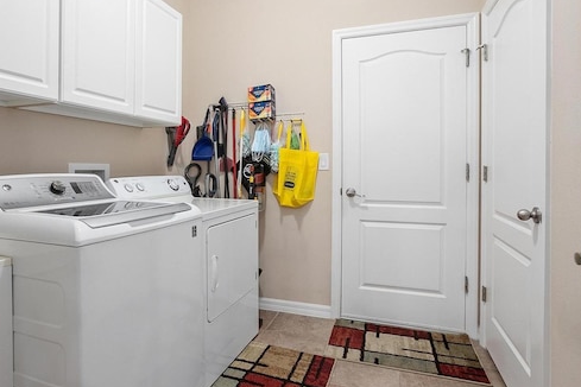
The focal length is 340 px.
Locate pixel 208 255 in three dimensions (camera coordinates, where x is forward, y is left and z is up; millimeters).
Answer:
(1742, 429, -319)

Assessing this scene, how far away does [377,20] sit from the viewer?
2408 millimetres

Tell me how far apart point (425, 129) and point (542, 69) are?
1008 millimetres

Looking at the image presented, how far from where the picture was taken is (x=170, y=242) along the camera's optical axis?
4.60 feet

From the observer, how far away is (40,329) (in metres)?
1.08

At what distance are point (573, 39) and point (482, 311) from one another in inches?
66.9

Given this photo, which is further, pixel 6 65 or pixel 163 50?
pixel 163 50

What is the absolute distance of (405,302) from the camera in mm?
2517

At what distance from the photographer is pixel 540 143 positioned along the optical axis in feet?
4.60

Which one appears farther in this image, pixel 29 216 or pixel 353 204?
pixel 353 204

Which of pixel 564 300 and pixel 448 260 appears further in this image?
pixel 448 260

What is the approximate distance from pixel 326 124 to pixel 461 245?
1.25 metres

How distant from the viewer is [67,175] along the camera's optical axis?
1541 millimetres

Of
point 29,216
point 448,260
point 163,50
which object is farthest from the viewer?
point 448,260

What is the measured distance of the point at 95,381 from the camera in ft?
3.54

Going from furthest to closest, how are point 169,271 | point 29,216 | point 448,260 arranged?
point 448,260, point 169,271, point 29,216

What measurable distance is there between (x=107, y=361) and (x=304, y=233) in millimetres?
1724

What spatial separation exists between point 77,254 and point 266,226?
178cm

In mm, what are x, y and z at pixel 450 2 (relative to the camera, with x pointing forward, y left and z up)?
(2282, -1083, 1301)

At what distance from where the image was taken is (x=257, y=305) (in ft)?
7.74

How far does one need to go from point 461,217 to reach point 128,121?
2301 mm

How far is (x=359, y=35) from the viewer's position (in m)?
2.42

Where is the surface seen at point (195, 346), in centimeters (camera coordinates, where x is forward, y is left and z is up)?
(159, 45, -70)
